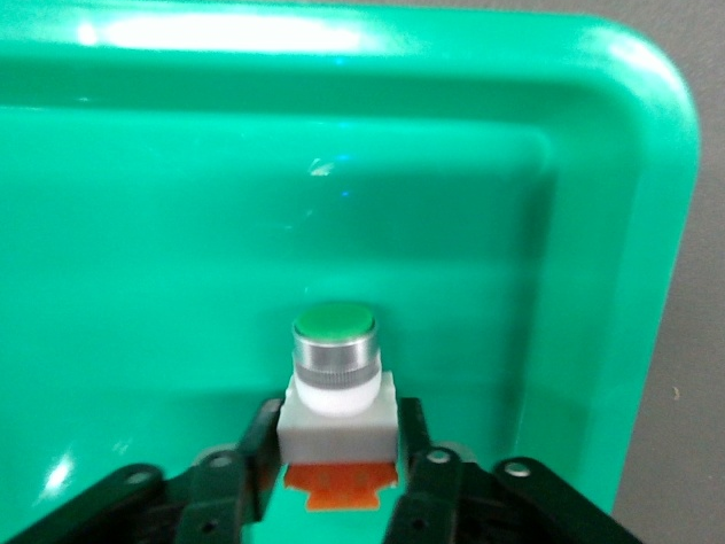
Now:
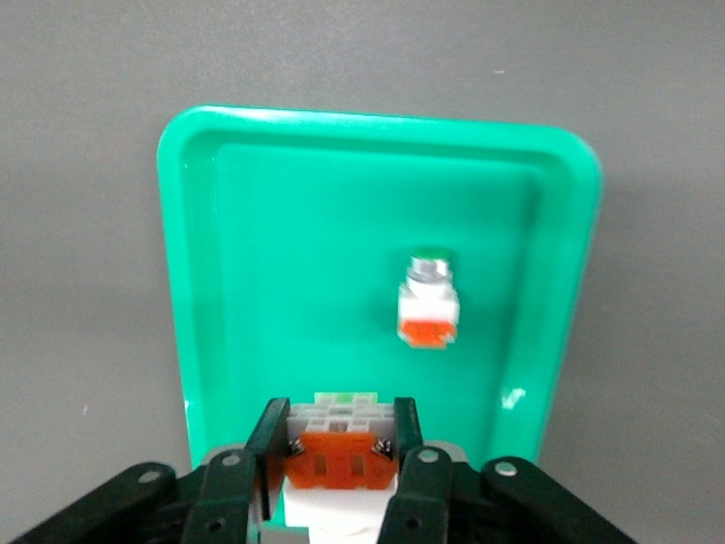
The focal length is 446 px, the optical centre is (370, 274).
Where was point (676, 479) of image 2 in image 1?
out of view
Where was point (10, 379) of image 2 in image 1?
out of view
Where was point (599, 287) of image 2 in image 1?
[663, 360]
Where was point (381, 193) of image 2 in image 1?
[228, 201]
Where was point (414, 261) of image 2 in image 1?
[301, 343]
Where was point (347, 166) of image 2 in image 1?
[147, 147]
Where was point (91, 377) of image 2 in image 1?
out of view
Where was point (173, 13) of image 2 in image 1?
out of view
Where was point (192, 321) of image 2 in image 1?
out of view
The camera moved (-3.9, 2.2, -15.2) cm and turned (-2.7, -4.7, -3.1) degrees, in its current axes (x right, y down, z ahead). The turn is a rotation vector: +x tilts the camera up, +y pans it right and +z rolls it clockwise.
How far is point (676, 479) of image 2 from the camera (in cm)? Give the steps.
Same point in image 1: out of view, so can't triangulate
Depth ≈ 36.0 cm
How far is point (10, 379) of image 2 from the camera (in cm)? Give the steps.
Same point in image 1: out of view, so can't triangulate
Depth ≈ 37.2 cm
